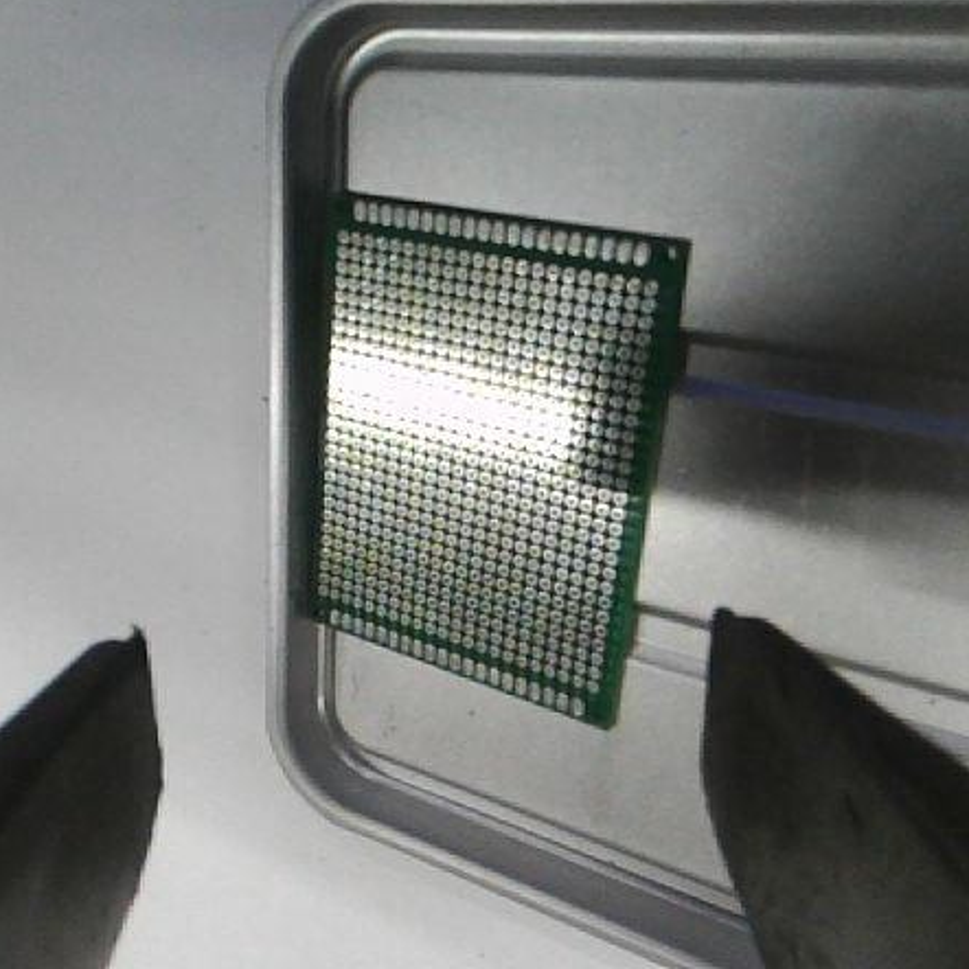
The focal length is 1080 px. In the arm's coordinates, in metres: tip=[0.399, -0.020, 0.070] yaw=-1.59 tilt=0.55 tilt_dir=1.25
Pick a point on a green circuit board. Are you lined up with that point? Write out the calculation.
Green circuit board: pixel (505, 365)
Where the gripper would land: (628, 551)
Gap right in the picture: about -0.020 m
Gap up in the picture: about 0.029 m
Picture right, in the arm's axes = (cos(yaw), sin(yaw)) = (cos(-1.59), sin(-1.59)) = (-0.019, -1.000)
Picture up, in the arm's axes = (-sin(yaw), cos(yaw)) = (1.000, -0.019)
Move = gap right * picture right + gap up * picture up = -0.020 * (-0.019, -1.000) + 0.029 * (1.000, -0.019) = (0.029, 0.019) m
Goal = tip + move = (0.399, -0.020) + (0.029, 0.019) = (0.428, -0.001) m
Distance to move = sqrt(0.029^2 + 0.019^2) = 0.035 m
Lined up (within 0.02 m)? 0.035 >= 0.02, so no
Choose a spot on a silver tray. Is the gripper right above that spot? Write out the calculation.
Silver tray: pixel (880, 158)
Where the gripper would land: (628, 551)
Gap right in the picture: about 0.033 m
Gap up in the picture: about 0.058 m
Picture right, in the arm's axes = (cos(yaw), sin(yaw)) = (cos(-1.59), sin(-1.59)) = (-0.019, -1.000)
Picture up, in the arm's axes = (-sin(yaw), cos(yaw)) = (1.000, -0.019)
Move = gap right * picture right + gap up * picture up = 0.033 * (-0.019, -1.000) + 0.058 * (1.000, -0.019) = (0.057, -0.034) m
Goal = tip + move = (0.399, -0.020) + (0.057, -0.034) = (0.456, -0.054) m
Distance to move = sqrt(0.057^2 + (-0.034)^2) = 0.066 m
Lined up (within 0.02 m)? 0.066 >= 0.02, so no
